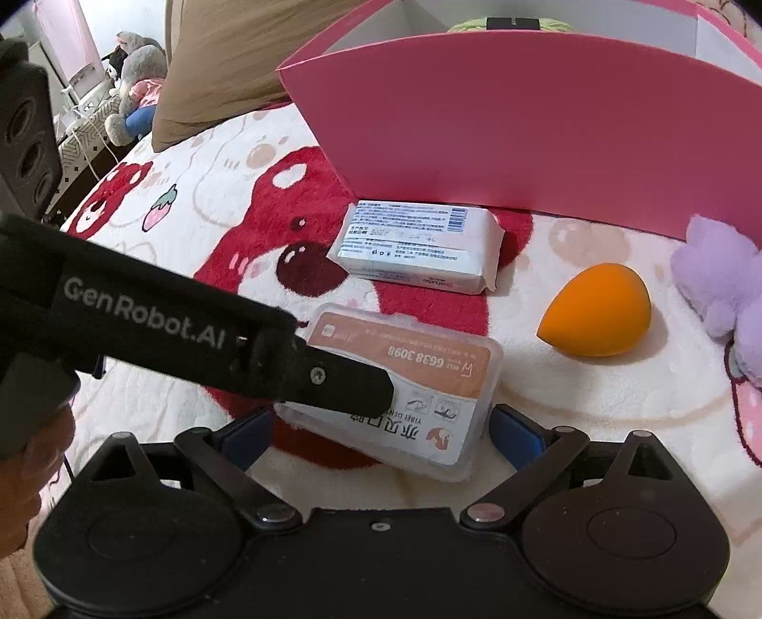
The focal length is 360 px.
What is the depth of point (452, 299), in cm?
17.5
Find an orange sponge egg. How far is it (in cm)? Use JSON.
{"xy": [596, 314], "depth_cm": 12.2}
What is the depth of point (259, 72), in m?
0.343
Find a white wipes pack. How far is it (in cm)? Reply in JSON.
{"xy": [418, 248], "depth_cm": 17.1}
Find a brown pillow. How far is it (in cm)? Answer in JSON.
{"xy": [224, 61], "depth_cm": 35.2}
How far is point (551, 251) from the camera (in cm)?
16.9
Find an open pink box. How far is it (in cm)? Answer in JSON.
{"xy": [523, 134], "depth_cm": 13.6}
